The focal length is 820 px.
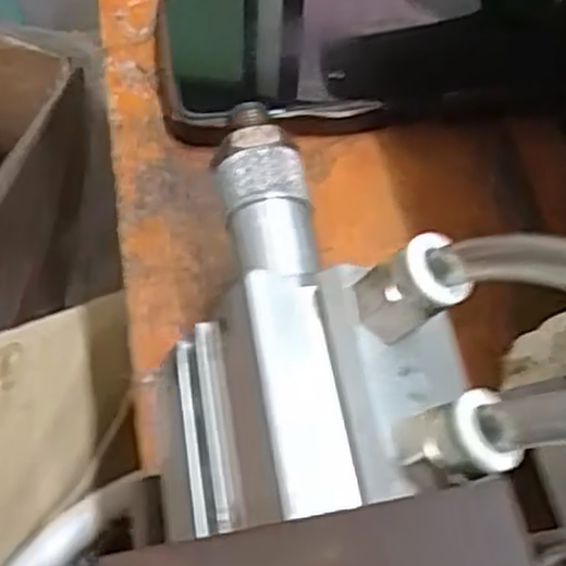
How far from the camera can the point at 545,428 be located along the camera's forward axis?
0.142 metres

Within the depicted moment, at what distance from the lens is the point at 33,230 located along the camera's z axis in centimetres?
69.2

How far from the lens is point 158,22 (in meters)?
0.331

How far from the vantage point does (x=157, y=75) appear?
1.057 feet

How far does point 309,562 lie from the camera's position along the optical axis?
136mm

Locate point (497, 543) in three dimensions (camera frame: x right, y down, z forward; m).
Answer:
(0.032, 0.039, 0.132)

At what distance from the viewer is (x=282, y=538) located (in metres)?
0.139

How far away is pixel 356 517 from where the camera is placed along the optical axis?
139 mm

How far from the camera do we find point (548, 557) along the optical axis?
172mm

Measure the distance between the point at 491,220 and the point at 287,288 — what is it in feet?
0.475

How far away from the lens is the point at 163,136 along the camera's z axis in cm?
30.7

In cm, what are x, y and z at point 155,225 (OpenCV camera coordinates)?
(-4.5, -2.0, 28.8)

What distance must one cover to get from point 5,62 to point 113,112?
471 millimetres

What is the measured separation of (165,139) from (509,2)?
0.579 feet

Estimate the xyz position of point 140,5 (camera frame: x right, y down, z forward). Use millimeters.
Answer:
(-61, -119, 342)

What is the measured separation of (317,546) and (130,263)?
0.161 metres

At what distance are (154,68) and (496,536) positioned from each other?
0.243m

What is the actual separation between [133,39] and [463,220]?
0.492ft
